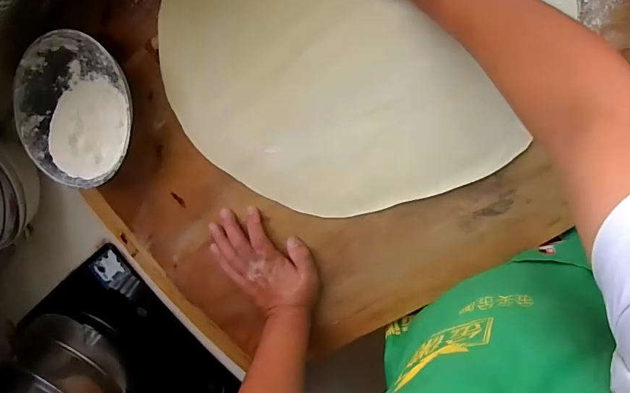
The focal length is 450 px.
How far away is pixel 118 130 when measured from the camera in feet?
1.631

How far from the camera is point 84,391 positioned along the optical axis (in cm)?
62.5

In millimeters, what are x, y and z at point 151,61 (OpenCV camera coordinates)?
(-202, -159, 501)

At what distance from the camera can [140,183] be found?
1.890ft

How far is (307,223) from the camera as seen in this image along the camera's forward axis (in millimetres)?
572

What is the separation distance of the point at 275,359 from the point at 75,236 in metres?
0.444

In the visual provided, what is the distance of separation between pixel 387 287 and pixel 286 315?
0.470ft

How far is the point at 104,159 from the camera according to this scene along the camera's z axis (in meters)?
0.516

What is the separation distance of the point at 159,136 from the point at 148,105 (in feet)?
0.139

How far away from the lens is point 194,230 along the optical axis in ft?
1.953

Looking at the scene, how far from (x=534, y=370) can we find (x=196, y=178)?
0.448 m

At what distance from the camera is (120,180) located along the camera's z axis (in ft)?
1.892

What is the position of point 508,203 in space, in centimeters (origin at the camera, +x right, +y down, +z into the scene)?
(23.8, 1.0, 52.1)

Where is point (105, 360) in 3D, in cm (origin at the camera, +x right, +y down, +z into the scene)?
(-37.3, 27.9, 68.5)

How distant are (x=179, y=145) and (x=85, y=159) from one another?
0.126 metres

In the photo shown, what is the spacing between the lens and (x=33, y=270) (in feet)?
2.508

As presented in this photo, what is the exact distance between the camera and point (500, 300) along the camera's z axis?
1.290 ft
